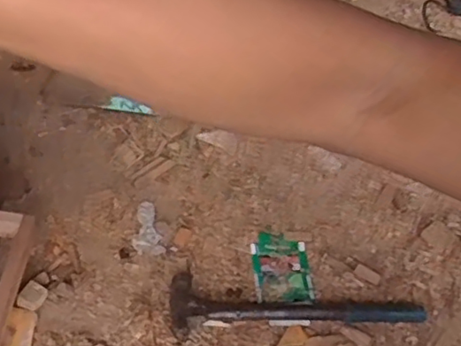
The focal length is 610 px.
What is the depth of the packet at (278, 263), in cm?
87.5
